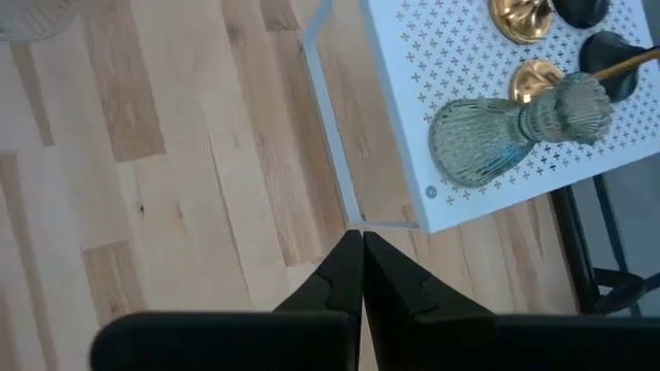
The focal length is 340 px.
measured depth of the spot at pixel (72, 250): 11.8 inches
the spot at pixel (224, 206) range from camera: 13.6 inches
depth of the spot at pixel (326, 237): 14.9 inches
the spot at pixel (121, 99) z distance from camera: 12.8 inches
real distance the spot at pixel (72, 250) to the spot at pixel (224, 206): 5.4 inches
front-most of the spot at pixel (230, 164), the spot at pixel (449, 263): The spot at pixel (230, 164)
